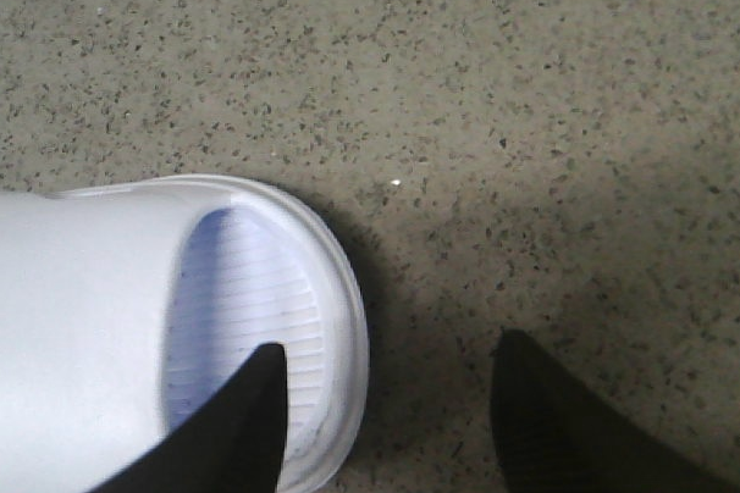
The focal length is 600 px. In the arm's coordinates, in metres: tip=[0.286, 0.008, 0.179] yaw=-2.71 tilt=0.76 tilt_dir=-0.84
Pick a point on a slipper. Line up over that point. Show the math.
Slipper: pixel (138, 291)
Going straight down, the gripper lands at: (452, 398)
Gap right in the picture ≈ -0.073 m
Gap up in the picture ≈ 0.028 m
Picture right, in the arm's axes = (cos(yaw), sin(yaw)) = (cos(-2.71), sin(-2.71)) = (-0.908, -0.418)
Picture up, in the arm's axes = (-sin(yaw), cos(yaw)) = (0.418, -0.908)
Move = gap right × picture right + gap up × picture up = -0.073 × (-0.908, -0.418) + 0.028 × (0.418, -0.908) = (0.078, 0.005) m
Target = tip + move = (0.286, 0.008) + (0.078, 0.005) = (0.364, 0.013) m
Length of the move = √(0.078² + 0.005²) = 0.078 m
Lined up to begin with (within 0.02 m)? 0.078 ≥ 0.02, so no
